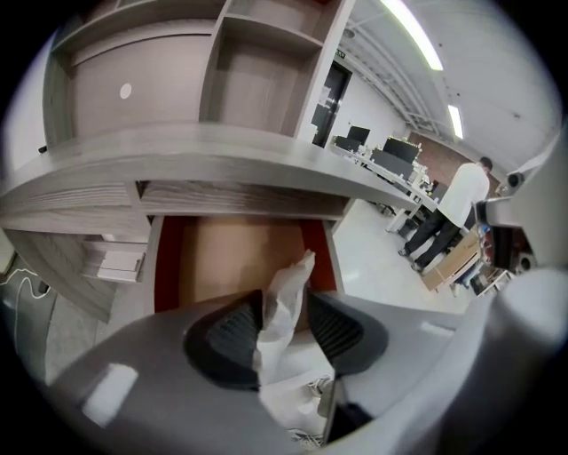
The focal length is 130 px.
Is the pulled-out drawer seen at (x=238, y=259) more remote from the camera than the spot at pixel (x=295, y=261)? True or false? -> False.
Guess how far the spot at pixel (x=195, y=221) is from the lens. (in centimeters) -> Approximately 15.8 centimeters.
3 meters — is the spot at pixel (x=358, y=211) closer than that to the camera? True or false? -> True.
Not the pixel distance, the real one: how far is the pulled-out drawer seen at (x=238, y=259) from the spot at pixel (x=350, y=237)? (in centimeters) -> Roughly 139.5 centimeters.
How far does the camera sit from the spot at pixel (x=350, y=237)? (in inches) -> 52.8 inches or so.
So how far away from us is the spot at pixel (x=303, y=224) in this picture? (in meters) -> Estimated at 0.206 meters.
